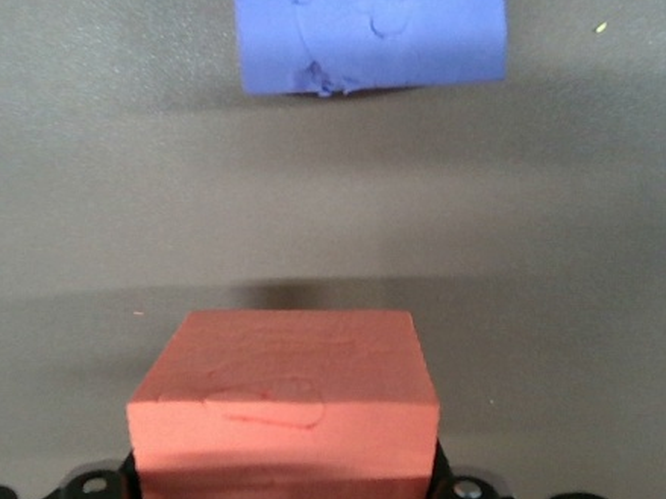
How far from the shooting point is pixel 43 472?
0.749 ft

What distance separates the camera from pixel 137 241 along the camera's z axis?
20.4 cm

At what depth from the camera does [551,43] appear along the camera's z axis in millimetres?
189

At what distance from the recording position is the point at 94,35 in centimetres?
18.4

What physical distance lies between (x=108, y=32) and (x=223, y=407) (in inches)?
5.15

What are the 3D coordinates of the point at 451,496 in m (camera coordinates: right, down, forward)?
(0.023, 0.048, 0.114)

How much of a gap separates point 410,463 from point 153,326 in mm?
122

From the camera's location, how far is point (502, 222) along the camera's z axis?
205 mm

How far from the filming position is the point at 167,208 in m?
0.201

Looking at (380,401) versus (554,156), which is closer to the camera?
(380,401)

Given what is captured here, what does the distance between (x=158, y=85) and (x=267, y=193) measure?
0.163 feet

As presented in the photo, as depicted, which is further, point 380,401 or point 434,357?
point 434,357

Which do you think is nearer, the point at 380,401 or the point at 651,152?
the point at 380,401

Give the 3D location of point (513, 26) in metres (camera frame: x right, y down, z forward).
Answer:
(0.058, -0.072, 0.187)

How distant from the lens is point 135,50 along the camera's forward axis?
186 millimetres

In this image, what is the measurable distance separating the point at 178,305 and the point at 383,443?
114 millimetres

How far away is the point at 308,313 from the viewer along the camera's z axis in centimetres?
16.3

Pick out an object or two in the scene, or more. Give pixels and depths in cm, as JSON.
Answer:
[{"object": "small matte orange foam cube", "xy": [281, 417], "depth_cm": 11.7}]
